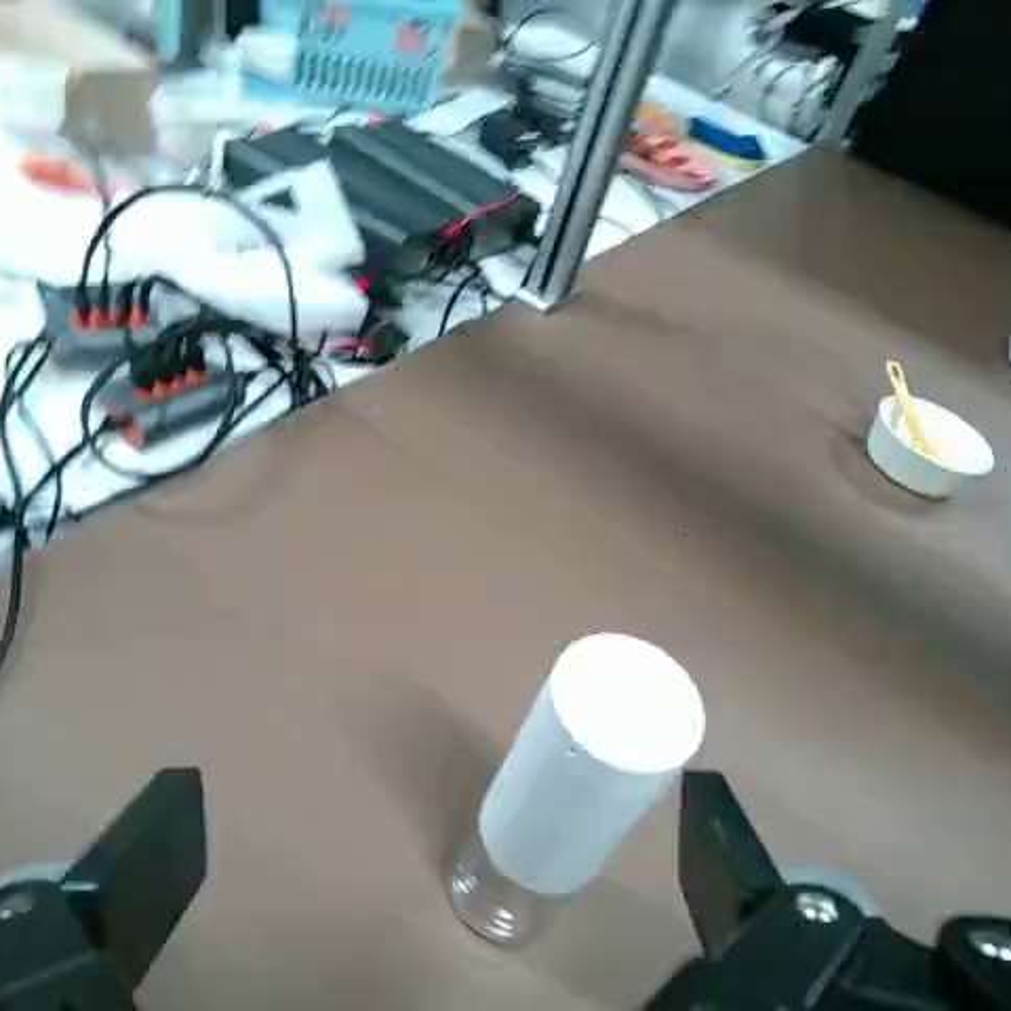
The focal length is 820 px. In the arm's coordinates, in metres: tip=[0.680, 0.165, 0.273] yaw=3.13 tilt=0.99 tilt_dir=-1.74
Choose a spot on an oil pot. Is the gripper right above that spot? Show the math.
Oil pot: pixel (582, 776)
Going straight down, the gripper lands: below the image
Offset right in the image ≈ 0.068 m
Offset up in the image ≈ 0.077 m
Image right, in the arm's axes = (cos(yaw), sin(yaw)) = (cos(3.13), sin(3.13)) = (-1.000, 0.012)
Image up, in the arm's axes = (-sin(yaw), cos(yaw)) = (-0.012, -1.000)
Move = offset right × image right + offset up × image up = 0.068 × (-1.000, 0.012) + 0.077 × (-0.012, -1.000) = (-0.069, -0.076) m
New position = tip + move = (0.680, 0.165) + (-0.069, -0.076) = (0.611, 0.089) m
Distance to move = √((-0.069)² + (-0.076)²) = 0.103 m
Lined up (within 0.02 m)? 0.103 ≥ 0.02, so no
